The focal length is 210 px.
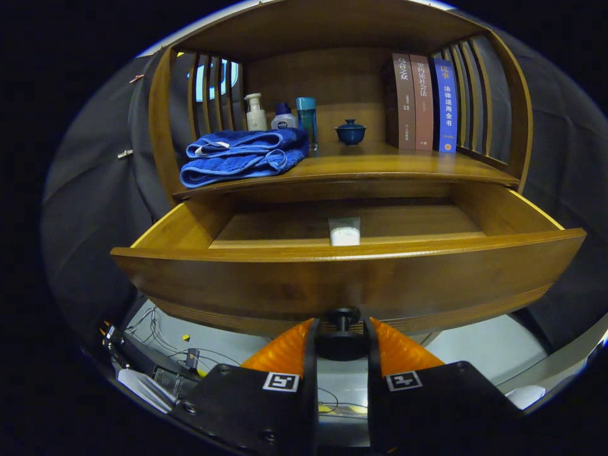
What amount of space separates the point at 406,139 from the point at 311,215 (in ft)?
0.846

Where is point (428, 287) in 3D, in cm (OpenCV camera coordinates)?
(8.0, 4.5, 11.3)

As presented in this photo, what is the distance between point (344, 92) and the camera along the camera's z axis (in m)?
0.431

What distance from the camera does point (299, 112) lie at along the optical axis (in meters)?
0.370

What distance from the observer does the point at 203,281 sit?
0.470ft

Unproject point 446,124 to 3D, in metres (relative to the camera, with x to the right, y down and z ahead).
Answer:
(0.266, -0.244, 0.287)

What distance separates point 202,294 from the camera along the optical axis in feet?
0.500

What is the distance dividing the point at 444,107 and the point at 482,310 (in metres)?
0.406

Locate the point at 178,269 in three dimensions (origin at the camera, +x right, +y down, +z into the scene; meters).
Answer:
(-0.104, 0.036, 0.143)

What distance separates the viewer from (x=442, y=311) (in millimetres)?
123

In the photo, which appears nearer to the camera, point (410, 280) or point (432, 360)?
point (432, 360)

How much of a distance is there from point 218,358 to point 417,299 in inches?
32.43

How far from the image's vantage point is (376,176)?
0.730 feet

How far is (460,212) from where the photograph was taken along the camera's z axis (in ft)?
1.038

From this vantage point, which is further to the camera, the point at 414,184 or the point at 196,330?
the point at 196,330

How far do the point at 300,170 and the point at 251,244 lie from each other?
0.164 meters

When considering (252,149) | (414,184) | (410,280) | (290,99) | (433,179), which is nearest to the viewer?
(410,280)

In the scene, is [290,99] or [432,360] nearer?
[432,360]

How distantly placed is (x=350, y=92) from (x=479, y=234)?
1.621 feet

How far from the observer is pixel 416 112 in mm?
298

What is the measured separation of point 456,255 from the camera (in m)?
0.098

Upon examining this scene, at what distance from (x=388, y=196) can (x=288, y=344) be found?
390mm

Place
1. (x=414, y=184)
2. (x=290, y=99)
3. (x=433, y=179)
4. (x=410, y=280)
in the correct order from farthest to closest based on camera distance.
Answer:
(x=290, y=99) > (x=414, y=184) > (x=433, y=179) > (x=410, y=280)
